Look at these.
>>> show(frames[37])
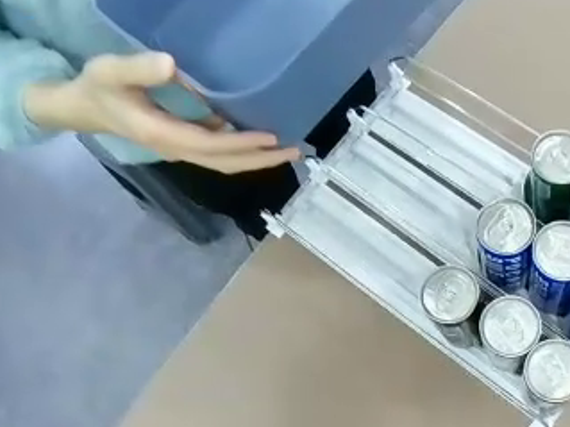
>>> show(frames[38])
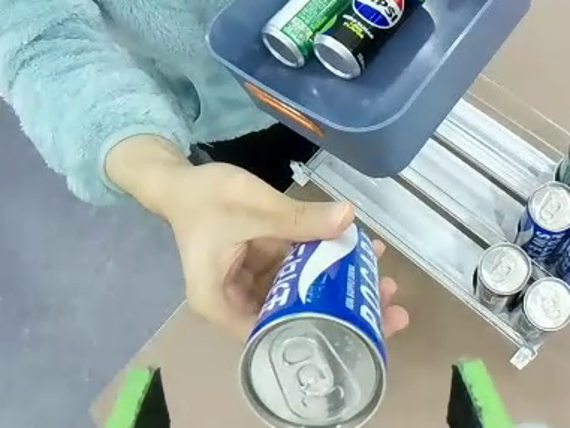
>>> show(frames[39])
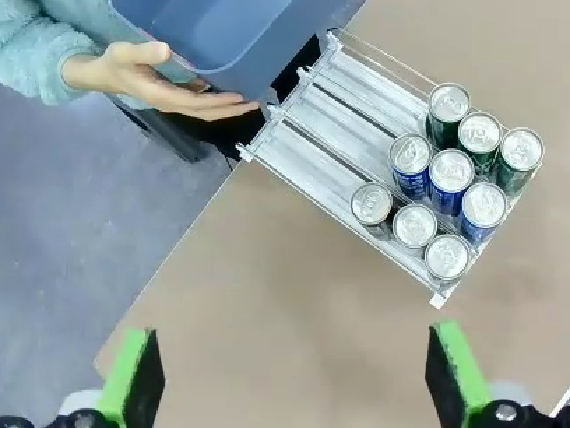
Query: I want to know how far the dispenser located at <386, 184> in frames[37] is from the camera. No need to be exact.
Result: Approx. 71 centimeters.
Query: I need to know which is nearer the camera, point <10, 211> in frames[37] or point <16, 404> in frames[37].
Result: Point <16, 404> in frames[37].
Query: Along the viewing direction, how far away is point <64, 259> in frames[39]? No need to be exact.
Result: Approx. 193 centimeters.
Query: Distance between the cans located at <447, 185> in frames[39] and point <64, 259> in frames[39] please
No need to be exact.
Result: Approx. 177 centimeters.
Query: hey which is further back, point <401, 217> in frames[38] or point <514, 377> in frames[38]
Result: Point <401, 217> in frames[38].
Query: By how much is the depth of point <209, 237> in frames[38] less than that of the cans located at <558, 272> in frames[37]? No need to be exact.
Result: 19 centimeters.
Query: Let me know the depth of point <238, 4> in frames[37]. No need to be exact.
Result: Approx. 55 centimeters.
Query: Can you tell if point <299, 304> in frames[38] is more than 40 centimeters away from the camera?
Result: No.
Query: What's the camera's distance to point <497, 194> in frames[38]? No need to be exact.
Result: Approx. 63 centimeters.
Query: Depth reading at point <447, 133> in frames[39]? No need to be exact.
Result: Approx. 59 centimeters.
